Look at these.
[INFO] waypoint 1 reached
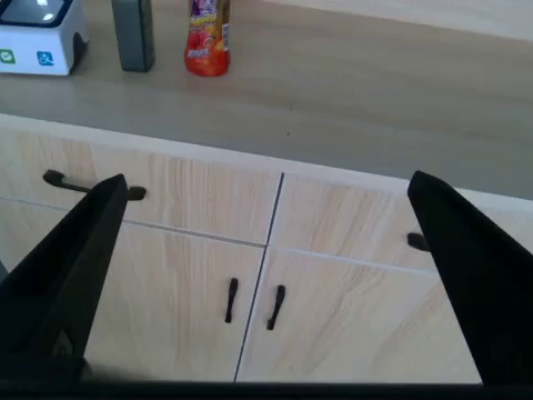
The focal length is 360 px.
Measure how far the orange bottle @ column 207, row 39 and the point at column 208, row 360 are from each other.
696mm
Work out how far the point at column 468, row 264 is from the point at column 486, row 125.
478mm
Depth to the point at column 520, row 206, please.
402mm
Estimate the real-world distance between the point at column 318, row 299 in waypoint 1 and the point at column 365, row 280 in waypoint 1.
87mm
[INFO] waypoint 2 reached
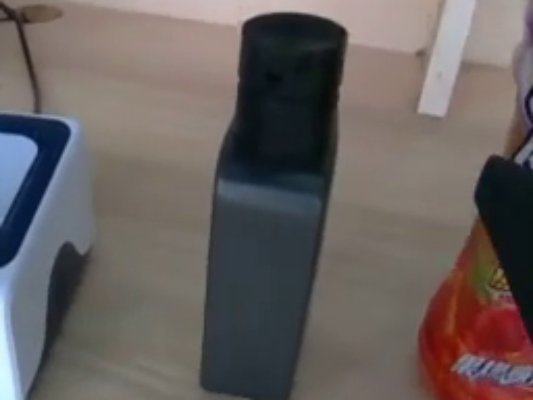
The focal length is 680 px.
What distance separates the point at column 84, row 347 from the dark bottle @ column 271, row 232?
114mm
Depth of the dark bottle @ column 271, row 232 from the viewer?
201mm
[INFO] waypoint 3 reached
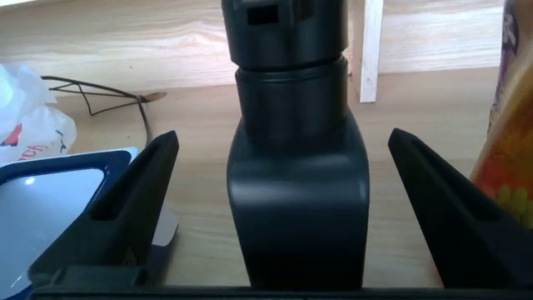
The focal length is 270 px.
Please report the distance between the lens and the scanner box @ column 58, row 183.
141mm
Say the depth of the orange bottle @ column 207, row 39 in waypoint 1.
446mm
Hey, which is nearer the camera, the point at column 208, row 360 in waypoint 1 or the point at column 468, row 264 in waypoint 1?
the point at column 468, row 264 in waypoint 1
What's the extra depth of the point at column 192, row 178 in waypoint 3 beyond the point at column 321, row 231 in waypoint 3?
179mm
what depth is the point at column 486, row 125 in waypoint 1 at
492mm
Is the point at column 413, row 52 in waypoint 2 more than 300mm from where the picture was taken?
yes
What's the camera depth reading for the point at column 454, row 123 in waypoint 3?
249mm
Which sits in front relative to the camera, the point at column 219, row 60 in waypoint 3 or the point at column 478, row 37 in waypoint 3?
the point at column 478, row 37 in waypoint 3
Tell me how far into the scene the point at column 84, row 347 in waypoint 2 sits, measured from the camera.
270mm
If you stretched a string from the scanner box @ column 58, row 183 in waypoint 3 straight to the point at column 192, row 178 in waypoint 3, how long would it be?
110mm
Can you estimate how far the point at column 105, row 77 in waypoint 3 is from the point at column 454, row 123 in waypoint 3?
543mm
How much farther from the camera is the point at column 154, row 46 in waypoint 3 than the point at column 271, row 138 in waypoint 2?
251mm
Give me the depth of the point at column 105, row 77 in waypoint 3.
499mm
